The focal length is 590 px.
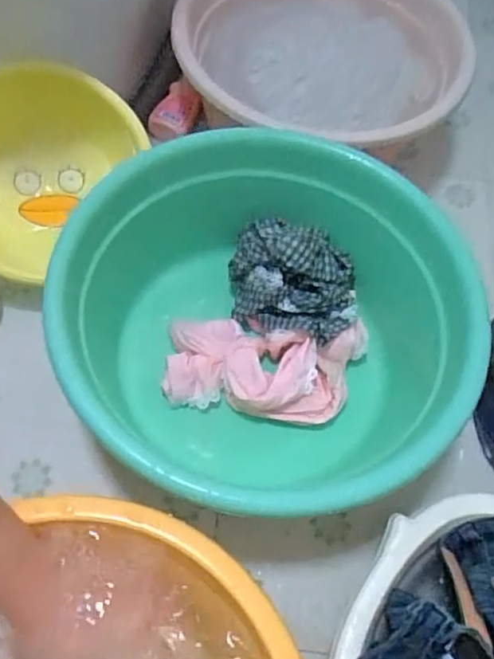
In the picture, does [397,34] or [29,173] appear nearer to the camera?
[29,173]

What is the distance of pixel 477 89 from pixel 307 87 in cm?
31.1

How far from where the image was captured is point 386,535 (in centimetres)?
49.7

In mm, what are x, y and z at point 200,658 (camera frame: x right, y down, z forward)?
(-35, 244, 429)

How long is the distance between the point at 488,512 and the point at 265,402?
0.22m

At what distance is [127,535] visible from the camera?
1.452 feet

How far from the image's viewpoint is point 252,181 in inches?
25.21

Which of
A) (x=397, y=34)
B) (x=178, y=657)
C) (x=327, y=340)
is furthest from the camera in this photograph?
(x=397, y=34)

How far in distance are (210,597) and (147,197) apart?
1.234 feet

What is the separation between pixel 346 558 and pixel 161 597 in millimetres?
199

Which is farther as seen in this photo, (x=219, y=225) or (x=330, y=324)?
(x=219, y=225)

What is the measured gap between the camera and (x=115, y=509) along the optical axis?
0.44 m

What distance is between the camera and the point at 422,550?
1.642ft

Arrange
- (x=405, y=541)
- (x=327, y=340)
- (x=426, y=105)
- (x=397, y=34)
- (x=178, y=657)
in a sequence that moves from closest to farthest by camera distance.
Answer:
(x=178, y=657)
(x=405, y=541)
(x=327, y=340)
(x=426, y=105)
(x=397, y=34)

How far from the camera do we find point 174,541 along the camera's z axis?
43.4 centimetres

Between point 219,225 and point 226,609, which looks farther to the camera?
point 219,225

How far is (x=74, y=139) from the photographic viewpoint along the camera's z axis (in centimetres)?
67.0

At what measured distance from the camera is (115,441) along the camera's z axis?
0.46 meters

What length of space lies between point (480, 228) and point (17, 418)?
613 millimetres

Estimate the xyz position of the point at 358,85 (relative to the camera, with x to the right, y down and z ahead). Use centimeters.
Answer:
(14.0, -30.5, 75.4)

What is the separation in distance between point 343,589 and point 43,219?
1.703 feet

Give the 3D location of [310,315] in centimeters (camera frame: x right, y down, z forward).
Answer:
(6.8, -1.4, 63.8)

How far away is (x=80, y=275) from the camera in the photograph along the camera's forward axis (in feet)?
1.70
